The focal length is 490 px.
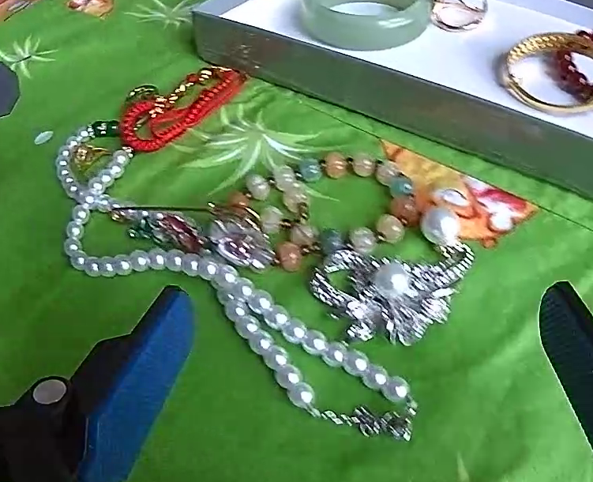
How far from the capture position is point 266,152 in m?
0.210

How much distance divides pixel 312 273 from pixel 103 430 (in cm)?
10.5

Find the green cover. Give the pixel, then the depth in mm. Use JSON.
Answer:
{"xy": [523, 433], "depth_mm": 127}

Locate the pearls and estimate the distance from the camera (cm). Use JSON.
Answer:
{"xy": [238, 303], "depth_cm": 16.1}

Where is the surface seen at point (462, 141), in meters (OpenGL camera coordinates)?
(0.070, 0.042, -0.194)

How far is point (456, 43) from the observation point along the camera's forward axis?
0.252 metres

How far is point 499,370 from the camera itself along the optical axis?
0.140 m

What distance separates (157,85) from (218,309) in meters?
0.145

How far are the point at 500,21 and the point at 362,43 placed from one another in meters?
0.099

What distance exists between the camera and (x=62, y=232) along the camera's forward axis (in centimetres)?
19.2

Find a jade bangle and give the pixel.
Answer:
(365, 10)

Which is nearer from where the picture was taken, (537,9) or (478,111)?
(478,111)

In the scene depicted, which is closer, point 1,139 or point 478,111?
point 478,111

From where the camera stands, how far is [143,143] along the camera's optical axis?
213mm

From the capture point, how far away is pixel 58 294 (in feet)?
0.571

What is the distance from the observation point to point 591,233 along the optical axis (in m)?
0.165

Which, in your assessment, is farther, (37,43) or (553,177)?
(37,43)

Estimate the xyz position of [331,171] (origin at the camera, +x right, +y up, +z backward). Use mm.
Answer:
(14, 28, -195)

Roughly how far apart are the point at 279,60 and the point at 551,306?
0.174 meters

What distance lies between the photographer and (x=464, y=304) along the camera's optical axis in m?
0.156
